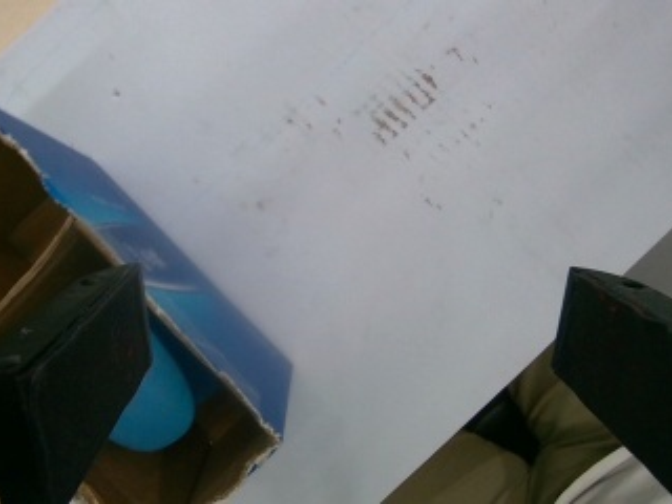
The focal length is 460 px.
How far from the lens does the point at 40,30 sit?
376mm

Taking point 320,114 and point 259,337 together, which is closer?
point 259,337

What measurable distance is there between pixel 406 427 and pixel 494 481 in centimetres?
19.6

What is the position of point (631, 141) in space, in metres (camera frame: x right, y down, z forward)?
(0.260, -0.097, 0.419)

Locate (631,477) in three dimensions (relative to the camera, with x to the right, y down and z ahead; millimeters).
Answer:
(278, 214, 448)

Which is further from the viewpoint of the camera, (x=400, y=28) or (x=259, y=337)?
(x=400, y=28)

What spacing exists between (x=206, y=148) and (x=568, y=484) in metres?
0.491

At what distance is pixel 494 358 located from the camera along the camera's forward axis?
398mm

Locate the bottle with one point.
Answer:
(156, 397)

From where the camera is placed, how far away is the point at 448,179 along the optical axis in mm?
400

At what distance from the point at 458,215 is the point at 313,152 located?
0.136 meters

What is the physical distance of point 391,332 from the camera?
392mm

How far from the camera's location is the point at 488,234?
40.2cm

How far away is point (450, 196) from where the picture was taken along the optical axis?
40.0 cm

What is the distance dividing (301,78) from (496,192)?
0.639ft

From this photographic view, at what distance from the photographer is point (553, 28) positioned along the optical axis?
413 millimetres

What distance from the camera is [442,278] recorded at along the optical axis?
397 mm
